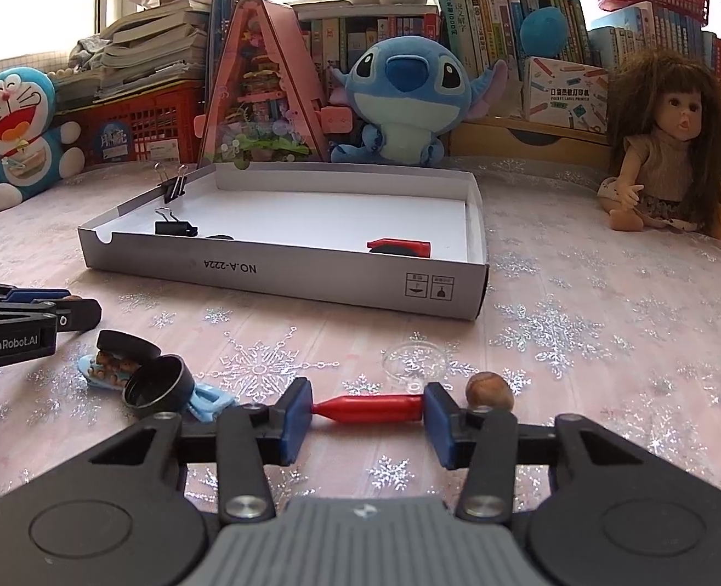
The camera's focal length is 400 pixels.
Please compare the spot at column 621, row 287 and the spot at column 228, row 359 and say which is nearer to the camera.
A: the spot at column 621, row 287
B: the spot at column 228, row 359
B
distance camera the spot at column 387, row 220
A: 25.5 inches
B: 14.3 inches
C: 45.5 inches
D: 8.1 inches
B
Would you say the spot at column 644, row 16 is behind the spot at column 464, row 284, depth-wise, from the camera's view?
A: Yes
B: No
A
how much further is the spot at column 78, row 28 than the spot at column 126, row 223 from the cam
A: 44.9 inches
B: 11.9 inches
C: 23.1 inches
B
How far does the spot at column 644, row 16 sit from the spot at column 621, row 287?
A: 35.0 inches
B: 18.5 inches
B
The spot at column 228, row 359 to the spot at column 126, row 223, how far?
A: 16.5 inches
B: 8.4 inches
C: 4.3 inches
B
